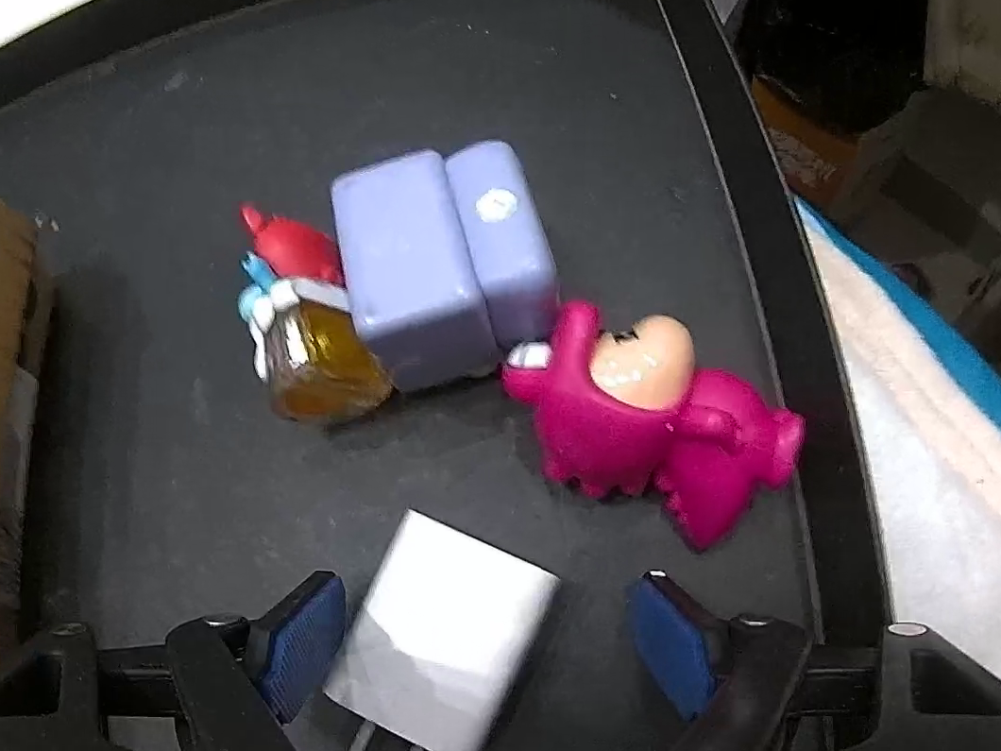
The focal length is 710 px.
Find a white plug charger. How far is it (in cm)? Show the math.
Pixel: (448, 648)
Edge pixels: (363, 601), (517, 675)
Span in the image = √((517 − 363)² + (675 − 601)²) = 171 px
Actual span ≈ 3.8 cm
Distance from the camera = focal length × actual span ÷ span in the image = 710 × 3.8 ÷ 171 = 15.8 cm
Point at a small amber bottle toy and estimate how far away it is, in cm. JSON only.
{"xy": [314, 351], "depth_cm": 16.0}
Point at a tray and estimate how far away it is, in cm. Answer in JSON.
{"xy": [370, 76], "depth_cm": 22.8}
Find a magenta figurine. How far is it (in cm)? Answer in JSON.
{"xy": [641, 416], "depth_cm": 14.5}
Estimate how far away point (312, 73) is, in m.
0.23
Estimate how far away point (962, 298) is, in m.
0.68
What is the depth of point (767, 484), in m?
0.15
